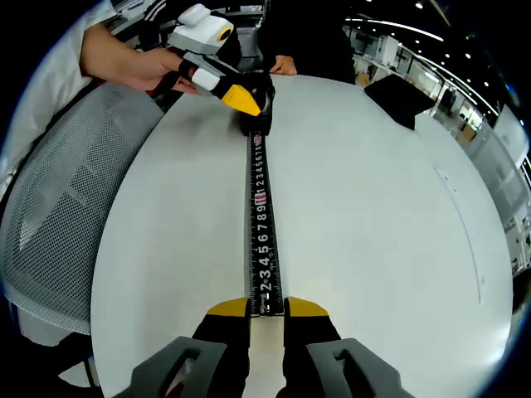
the tape measure - width: 2 centimeters.
